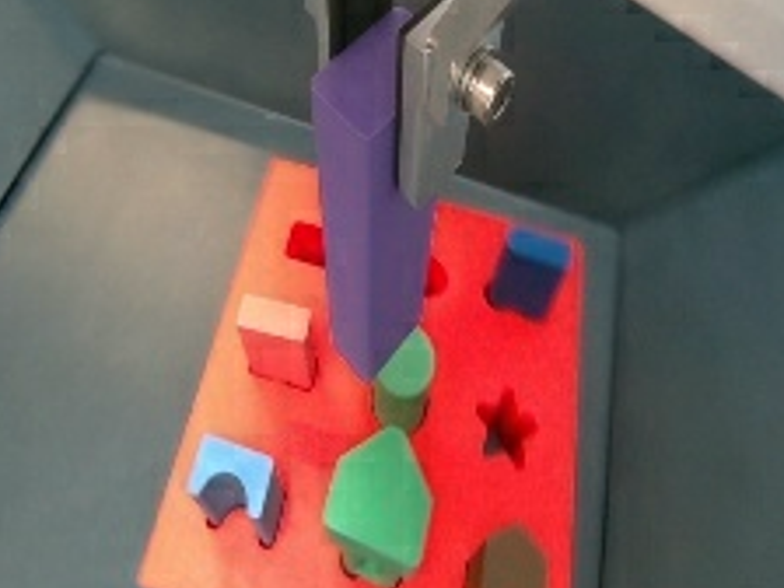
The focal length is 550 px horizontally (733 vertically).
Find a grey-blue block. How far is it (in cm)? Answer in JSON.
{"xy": [225, 477], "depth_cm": 27.6}
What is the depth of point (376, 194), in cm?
14.8
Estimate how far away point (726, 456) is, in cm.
31.5
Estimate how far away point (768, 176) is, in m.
0.370
